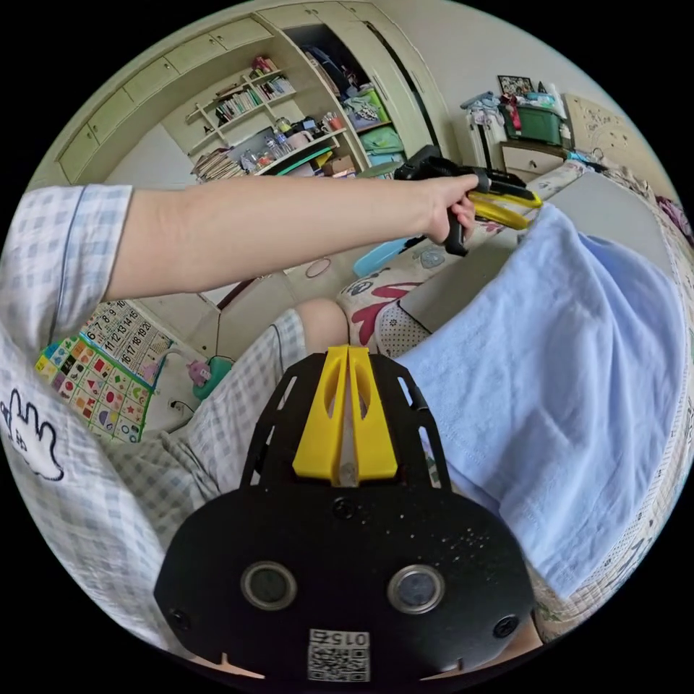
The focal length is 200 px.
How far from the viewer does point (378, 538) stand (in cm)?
3.9
